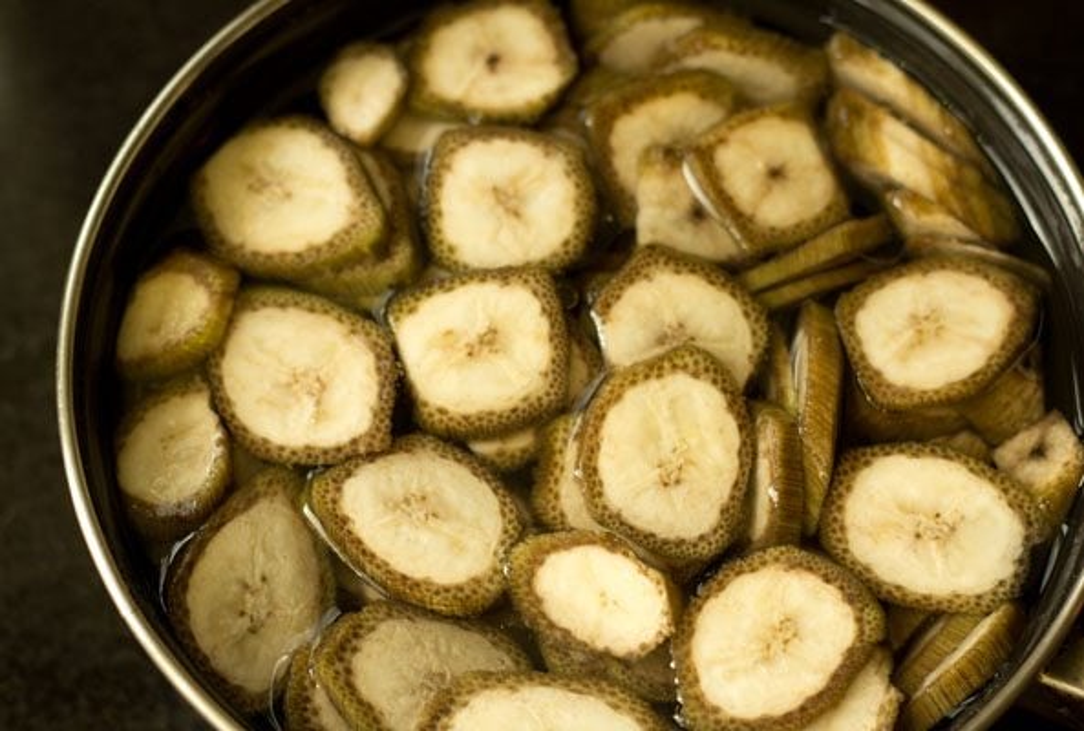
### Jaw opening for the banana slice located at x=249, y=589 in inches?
1.3 in

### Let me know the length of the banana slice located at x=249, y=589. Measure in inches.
1.8 in

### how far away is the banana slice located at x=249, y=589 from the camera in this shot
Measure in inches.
16.1 in

